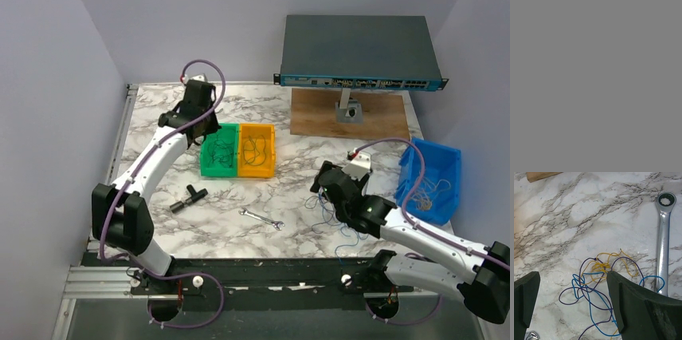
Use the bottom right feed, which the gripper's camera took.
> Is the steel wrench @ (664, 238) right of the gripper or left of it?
right
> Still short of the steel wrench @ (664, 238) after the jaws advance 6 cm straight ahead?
yes
